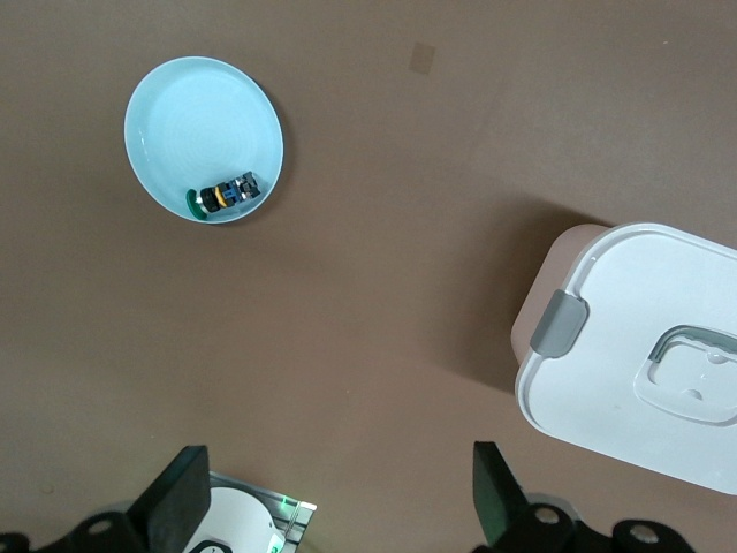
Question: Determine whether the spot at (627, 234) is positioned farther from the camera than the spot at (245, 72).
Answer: No

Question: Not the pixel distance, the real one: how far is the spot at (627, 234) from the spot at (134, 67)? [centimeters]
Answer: Roughly 55.2 cm

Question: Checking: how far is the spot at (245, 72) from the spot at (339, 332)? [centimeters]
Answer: Roughly 33.6 cm

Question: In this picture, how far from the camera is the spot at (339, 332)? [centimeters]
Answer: Roughly 60.0 cm

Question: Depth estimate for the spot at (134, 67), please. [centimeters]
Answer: Roughly 50.7 cm

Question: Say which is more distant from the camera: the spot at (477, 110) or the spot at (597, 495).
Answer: The spot at (597, 495)

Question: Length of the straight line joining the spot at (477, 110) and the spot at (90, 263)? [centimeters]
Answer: Roughly 52.6 cm

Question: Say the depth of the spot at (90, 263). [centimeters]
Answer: Roughly 58.3 cm

